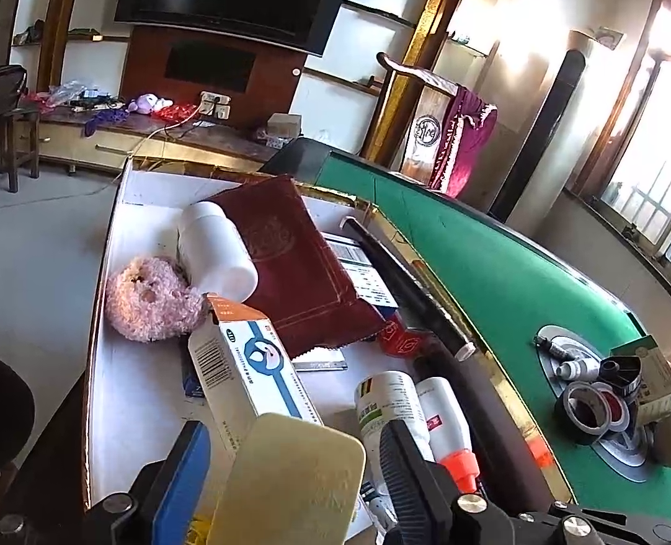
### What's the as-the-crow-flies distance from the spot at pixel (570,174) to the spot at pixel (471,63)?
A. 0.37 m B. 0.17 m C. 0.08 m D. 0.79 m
D

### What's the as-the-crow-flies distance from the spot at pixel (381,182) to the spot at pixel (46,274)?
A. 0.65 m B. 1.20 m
B

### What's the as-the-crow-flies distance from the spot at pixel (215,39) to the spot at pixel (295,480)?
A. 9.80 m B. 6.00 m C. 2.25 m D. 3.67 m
C

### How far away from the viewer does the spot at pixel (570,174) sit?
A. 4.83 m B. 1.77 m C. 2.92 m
B

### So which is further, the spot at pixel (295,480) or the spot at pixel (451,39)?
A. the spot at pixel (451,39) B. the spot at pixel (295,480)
A

